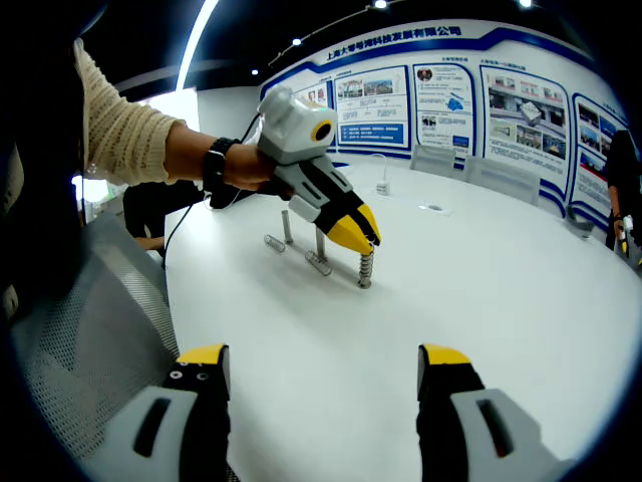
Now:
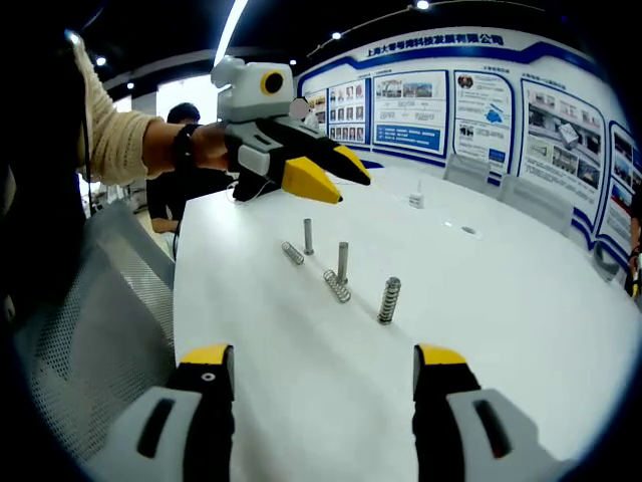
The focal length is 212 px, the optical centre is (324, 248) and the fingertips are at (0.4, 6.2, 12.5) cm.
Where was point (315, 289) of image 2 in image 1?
[298, 270]
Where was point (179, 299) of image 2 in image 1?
[173, 302]
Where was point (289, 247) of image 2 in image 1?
[270, 239]
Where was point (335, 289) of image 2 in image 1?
[317, 266]
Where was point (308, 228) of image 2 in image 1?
[286, 219]
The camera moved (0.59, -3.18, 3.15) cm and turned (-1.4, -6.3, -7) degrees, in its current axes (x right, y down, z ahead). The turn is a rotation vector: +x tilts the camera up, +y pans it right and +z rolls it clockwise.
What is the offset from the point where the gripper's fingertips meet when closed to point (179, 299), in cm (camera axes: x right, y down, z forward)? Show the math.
Match in image 1: (173, 302)
Lens distortion: too large to triangulate
Estimated depth ≈ 23.4 cm
Right of the camera ≈ -19.9 cm
Down from the camera ≈ 7.1 cm
Offset = (right, down, depth) - fingertips = (-19.9, 7.1, 23.4) - (0.4, 6.2, 12.5) = (-20.3, 0.9, 10.9) cm
Between the fingers? no
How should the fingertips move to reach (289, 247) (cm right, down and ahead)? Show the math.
Match in image 1: (270, 239)
Lens distortion: small
Corrected for the turn = (270, 239) rotated by (1.4, 6.3, 7) degrees = (296, 229)
Shift in y = 229 - 247 = -18 px
Pixels from centre = 229 - 248 = -19 px
Depth = (focal length · move down - pixels from centre · move ahead) / shift = (212 · (-3.18) - (-19) · 3.15) / (-18) = (-674.16 - (-59.85)) / (-18) = -614.31 / (-18) = 34.1 cm
Right of the camera = (x - centre x) · depth / focal length = (289 - 324) · 34.1 / 212 = -5.6 cm
Down from the camera = (y - centre y) · depth / focal length = (247 - 248) · 34.1 / 212 = -0.2 cm
Offset = (right, down, depth) - fingertips = (-5.6, -0.2, 34.1) - (0.4, 6.2, 12.5) = (-6.0, -6.4, 21.6) cm
Between the fingers? no
